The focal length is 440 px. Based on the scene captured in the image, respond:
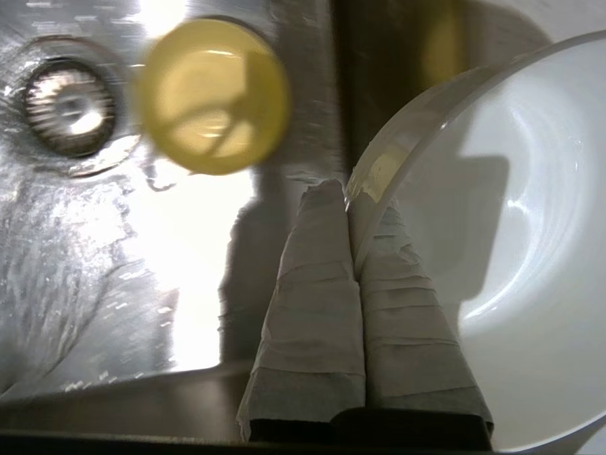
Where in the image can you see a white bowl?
(560, 236)

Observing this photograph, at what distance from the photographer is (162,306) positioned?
42.9 cm

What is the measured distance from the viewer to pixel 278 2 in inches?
15.07

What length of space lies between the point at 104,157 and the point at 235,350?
22.4cm

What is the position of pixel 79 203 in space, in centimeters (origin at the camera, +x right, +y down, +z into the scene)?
(-20.6, -2.2, 40.2)

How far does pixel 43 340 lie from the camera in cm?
42.2

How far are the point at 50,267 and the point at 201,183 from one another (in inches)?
6.40

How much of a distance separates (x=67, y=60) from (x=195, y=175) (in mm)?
143

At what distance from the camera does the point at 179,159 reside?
39.3 cm

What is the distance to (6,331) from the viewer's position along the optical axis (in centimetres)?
41.6

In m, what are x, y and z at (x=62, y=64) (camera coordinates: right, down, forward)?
(-0.207, -0.140, 0.373)

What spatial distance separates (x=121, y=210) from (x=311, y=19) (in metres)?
0.247

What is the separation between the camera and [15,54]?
0.366 metres

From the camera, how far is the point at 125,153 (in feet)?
1.301

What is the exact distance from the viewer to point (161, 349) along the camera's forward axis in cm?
43.4
